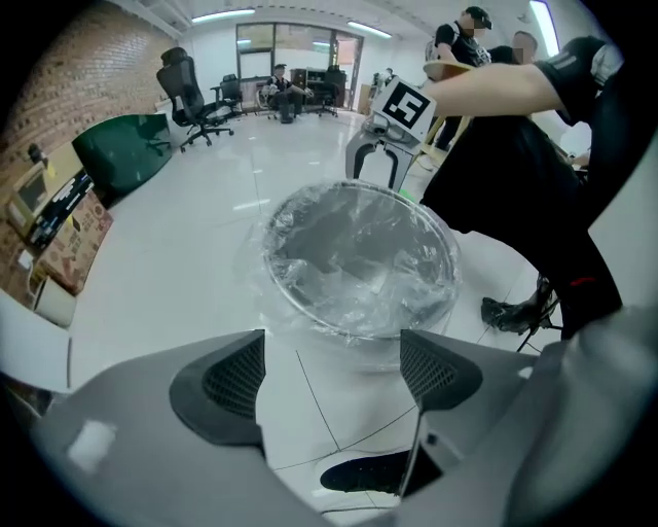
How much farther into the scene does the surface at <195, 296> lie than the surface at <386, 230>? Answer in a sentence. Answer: I'd say 118 millimeters.
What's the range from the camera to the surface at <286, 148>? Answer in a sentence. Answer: I'd say 1136 millimeters.
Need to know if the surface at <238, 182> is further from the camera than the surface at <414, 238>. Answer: yes
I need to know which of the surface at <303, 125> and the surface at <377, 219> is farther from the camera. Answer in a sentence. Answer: The surface at <303, 125> lies farther out.
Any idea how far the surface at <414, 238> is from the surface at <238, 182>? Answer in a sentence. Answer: It comes to 942 millimeters.
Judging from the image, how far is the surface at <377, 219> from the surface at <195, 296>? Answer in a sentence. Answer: It comes to 552 millimeters.
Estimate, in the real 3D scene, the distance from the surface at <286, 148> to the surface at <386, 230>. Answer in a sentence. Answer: I get 1324 millimeters.
